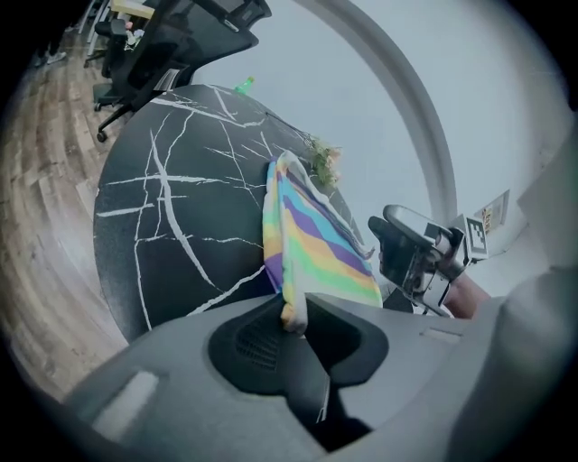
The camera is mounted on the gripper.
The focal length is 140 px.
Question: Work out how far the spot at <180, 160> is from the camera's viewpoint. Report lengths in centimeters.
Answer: 8.6

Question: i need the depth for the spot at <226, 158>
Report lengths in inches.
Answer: 5.2

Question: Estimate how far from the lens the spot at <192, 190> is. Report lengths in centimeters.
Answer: 8.9

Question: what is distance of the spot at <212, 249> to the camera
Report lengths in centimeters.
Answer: 8.6

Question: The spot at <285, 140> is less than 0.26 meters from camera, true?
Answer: nope

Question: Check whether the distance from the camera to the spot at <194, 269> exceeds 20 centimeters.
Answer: nope

